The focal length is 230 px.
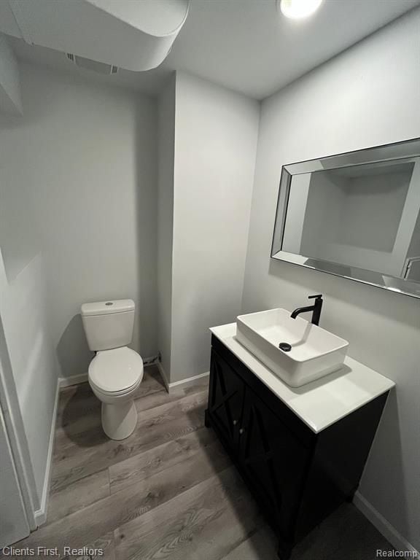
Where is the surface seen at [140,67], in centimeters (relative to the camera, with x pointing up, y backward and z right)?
(104, -112, -34)

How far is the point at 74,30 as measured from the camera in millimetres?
886

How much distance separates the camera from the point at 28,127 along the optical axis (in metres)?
1.47

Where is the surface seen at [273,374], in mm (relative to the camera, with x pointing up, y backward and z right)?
(-464, -1117, 313)

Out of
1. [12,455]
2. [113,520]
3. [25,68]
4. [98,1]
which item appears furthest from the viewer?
[25,68]

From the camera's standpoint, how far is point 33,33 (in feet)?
2.93

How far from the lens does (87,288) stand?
1.89 metres

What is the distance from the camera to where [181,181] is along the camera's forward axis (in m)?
1.57

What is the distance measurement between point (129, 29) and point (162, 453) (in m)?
2.20

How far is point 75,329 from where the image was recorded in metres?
1.93

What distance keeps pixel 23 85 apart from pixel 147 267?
141cm

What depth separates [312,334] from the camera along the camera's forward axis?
4.44 ft

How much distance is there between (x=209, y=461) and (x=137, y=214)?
1871mm

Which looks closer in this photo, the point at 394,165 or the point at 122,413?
the point at 394,165

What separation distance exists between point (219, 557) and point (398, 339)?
1315 mm

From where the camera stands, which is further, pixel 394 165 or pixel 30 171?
pixel 30 171

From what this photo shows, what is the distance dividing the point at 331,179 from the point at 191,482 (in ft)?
6.41

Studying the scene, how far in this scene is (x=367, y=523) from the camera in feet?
3.95

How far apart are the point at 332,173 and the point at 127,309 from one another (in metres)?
1.69

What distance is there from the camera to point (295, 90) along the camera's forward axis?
1455 millimetres

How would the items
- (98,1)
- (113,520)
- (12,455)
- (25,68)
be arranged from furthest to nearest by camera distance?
1. (25,68)
2. (113,520)
3. (12,455)
4. (98,1)

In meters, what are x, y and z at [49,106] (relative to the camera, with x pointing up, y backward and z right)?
(1.14, -1.50, -1.06)

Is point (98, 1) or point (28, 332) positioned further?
point (28, 332)
